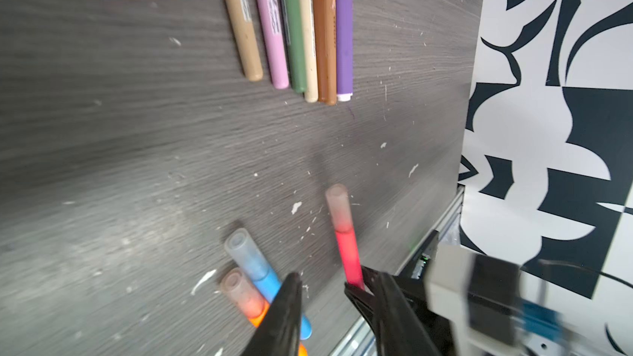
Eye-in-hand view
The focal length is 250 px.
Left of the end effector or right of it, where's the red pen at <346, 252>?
Right.
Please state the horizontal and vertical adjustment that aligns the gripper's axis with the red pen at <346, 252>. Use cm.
Right by 1.0 cm and down by 8.3 cm.
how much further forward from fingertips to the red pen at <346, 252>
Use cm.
9.0 cm.
